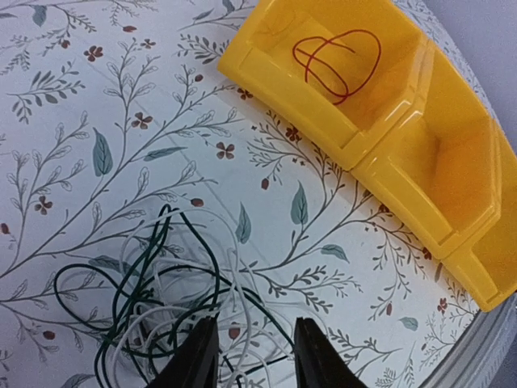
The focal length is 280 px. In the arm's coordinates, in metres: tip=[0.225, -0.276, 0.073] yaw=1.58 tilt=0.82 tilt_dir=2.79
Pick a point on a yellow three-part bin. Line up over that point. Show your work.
Yellow three-part bin: at (347, 69)
Going straight down, the gripper lands at: (217, 309)
Gap right in the image ≈ 0.125 m
Gap up in the image ≈ 0.220 m
Image right, in the arm's axes = (cos(yaw), sin(yaw)) = (cos(1.58), sin(1.58)) = (-0.009, 1.000)
Image up, in the arm's axes = (-sin(yaw), cos(yaw)) = (-1.000, -0.009)
Move = gap right * image right + gap up * image up = 0.125 * (-0.009, 1.000) + 0.220 * (-1.000, -0.009) = (-0.221, 0.123) m
Goal = tip + move = (0.225, -0.276) + (-0.221, 0.123) = (0.004, -0.153) m
Length of the move = sqrt((-0.221)^2 + 0.123^2) = 0.253 m
Lined up already (within 0.02 m)? 0.253 >= 0.02, so no
